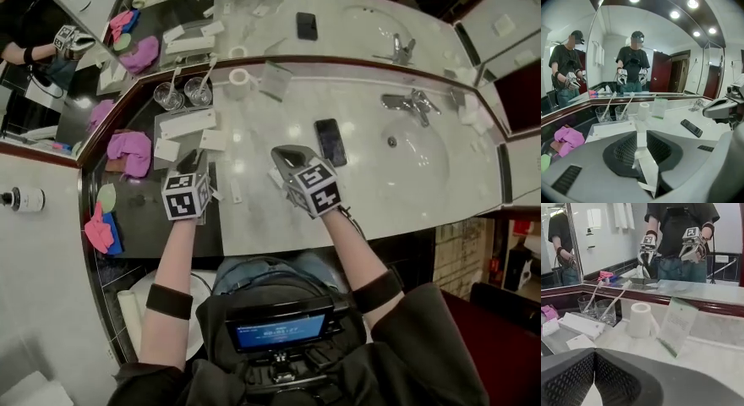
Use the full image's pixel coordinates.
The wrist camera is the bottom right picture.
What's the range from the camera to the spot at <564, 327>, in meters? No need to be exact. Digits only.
0.37

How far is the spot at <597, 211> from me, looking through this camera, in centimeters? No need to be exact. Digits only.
88

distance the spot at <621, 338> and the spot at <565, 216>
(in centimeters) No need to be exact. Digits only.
58

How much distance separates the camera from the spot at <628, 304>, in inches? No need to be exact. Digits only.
18

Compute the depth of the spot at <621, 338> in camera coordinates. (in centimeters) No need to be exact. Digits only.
41

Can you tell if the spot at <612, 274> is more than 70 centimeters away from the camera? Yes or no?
Yes.

